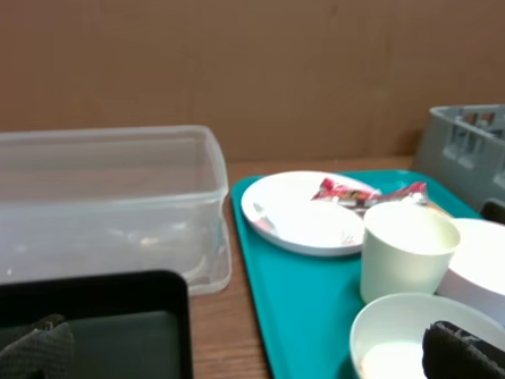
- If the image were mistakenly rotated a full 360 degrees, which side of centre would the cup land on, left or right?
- Right
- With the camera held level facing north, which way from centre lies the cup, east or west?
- East
